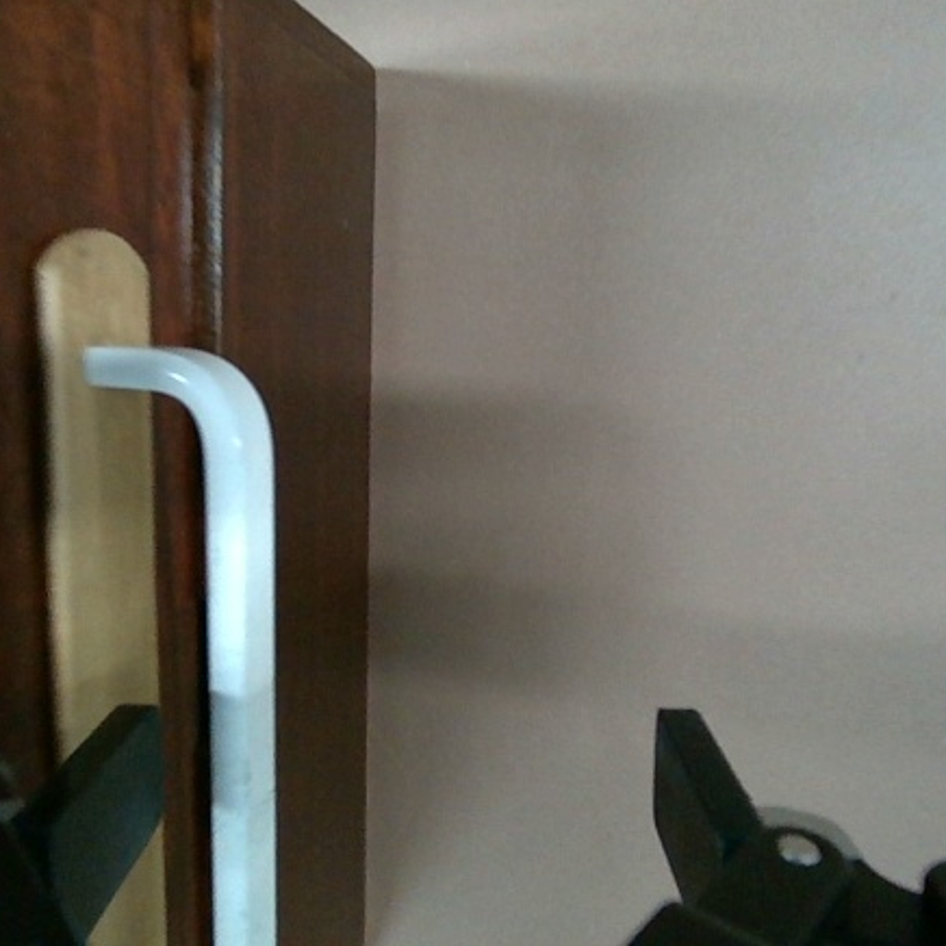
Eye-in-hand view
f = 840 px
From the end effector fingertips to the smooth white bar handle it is 8 centimetres.
